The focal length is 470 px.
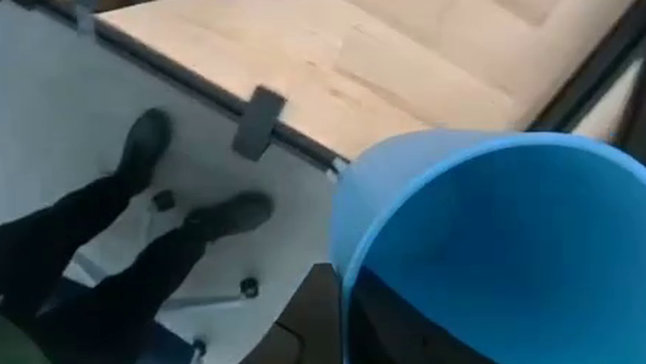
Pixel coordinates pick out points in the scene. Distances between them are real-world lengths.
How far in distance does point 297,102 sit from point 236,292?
48.58 inches

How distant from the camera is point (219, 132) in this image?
50.33 inches

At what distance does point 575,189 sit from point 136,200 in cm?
141.4

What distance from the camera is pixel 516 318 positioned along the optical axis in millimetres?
145

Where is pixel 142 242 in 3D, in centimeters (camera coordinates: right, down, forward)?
(-56.9, 19.2, 144.9)

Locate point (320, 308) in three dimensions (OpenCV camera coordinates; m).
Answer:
(0.000, 0.022, 0.081)

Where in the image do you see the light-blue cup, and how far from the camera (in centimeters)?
[512,253], 15.9 centimeters

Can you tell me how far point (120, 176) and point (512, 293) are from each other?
1.310m

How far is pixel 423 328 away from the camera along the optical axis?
0.074 m

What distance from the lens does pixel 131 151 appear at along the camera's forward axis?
4.311 feet

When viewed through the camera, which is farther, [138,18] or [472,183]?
[138,18]

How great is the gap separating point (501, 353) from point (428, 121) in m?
0.241

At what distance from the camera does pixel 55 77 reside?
126.4cm

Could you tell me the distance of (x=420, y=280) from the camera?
17.6cm

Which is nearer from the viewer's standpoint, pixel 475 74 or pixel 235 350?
pixel 475 74

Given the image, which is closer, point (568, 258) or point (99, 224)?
point (568, 258)

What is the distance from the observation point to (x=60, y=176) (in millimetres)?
1395

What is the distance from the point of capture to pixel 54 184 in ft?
4.637
